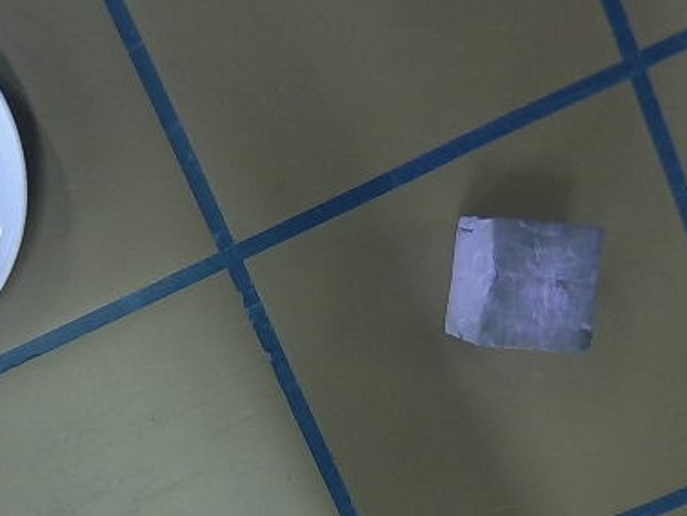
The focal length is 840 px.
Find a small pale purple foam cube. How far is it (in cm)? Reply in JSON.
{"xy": [524, 286], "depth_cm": 41.2}
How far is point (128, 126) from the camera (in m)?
0.46
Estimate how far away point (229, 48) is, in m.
0.45
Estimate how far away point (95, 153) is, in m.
0.46
